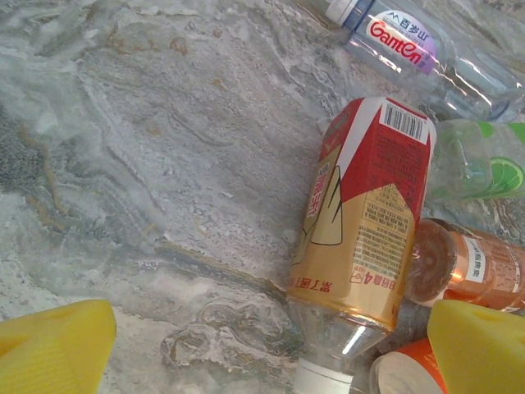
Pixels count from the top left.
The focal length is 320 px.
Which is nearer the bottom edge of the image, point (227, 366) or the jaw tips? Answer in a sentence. Point (227, 366) is closer to the bottom edge than the jaw tips.
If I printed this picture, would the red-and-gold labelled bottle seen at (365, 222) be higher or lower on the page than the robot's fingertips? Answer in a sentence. In the picture, the red-and-gold labelled bottle seen at (365, 222) appears higher than the robot's fingertips.
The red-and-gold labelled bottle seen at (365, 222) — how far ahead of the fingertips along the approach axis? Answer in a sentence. Measured along the approach axis, the fingertips are short of the red-and-gold labelled bottle seen at (365, 222) by 3.4 inches.
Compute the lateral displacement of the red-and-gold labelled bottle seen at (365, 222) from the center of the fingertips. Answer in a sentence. The left/right displacement of the red-and-gold labelled bottle seen at (365, 222) relative to the tool tip is 2.0 inches right.
